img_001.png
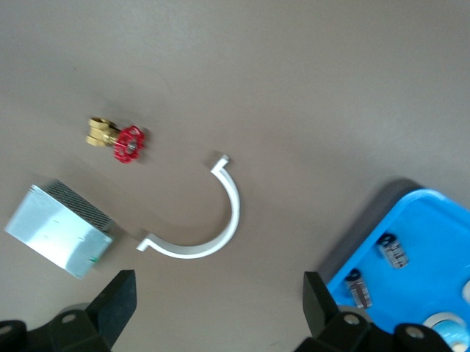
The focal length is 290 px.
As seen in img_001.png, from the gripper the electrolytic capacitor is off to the right.
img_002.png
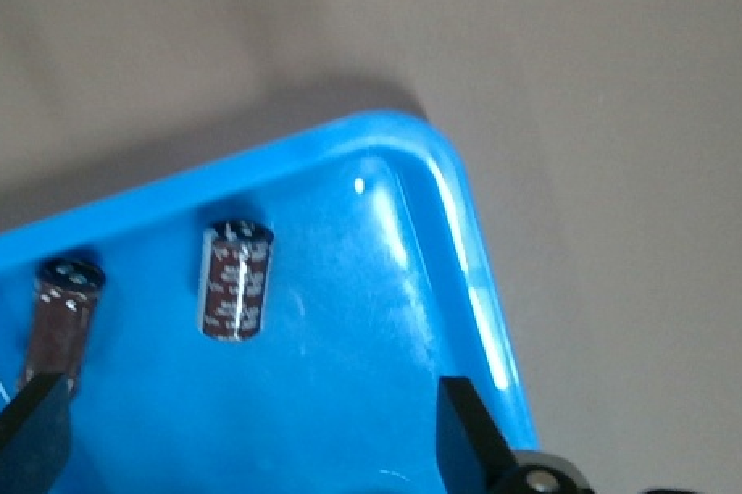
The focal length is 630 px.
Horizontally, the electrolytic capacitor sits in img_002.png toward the left.
